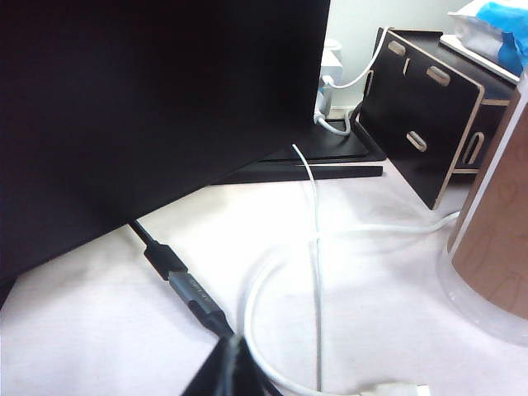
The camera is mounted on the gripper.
Q: how far to the black monitor seen at <148, 98> from the fingertips
Report lengths in inches. Leave out the unit.
A: 6.4
